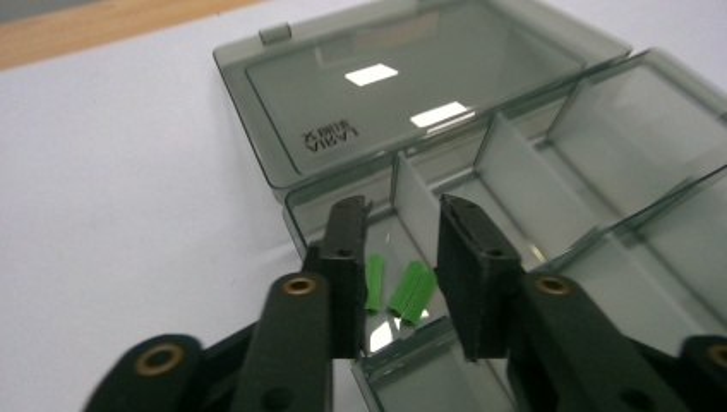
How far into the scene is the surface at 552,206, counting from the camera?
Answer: 0.151 m
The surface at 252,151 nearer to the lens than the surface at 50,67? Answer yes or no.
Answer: yes
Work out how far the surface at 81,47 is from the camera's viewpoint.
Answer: 0.266 m
